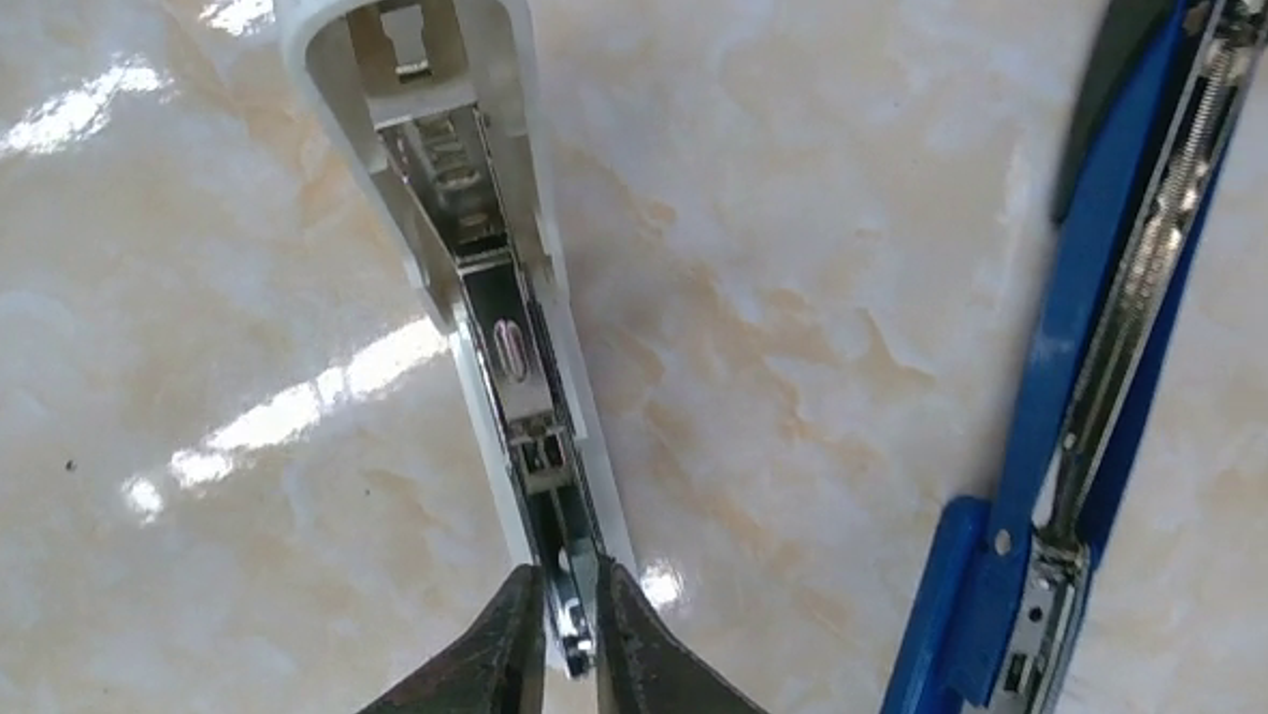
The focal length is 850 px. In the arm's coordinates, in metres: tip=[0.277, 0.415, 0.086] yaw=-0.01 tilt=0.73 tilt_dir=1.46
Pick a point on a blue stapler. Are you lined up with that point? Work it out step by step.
Blue stapler: pixel (1187, 29)
Going straight down, the gripper lands at: (556, 526)
Offset right in the image ≈ 0.137 m
Offset up in the image ≈ 0.111 m
Image right, in the arm's axes = (cos(yaw), sin(yaw)) = (cos(-0.01), sin(-0.01)) = (1.000, -0.010)
Image up, in the arm's axes = (-sin(yaw), cos(yaw)) = (0.010, 1.000)
Move = offset right * image right + offset up * image up = 0.137 * (1.000, -0.010) + 0.111 * (0.010, 1.000) = (0.138, 0.110) m
Goal = tip + move = (0.277, 0.415) + (0.138, 0.110) = (0.415, 0.525) m
Length of the move = sqrt(0.138^2 + 0.110^2) = 0.176 m
Lined up (within 0.02 m)? 0.176 >= 0.02, so no
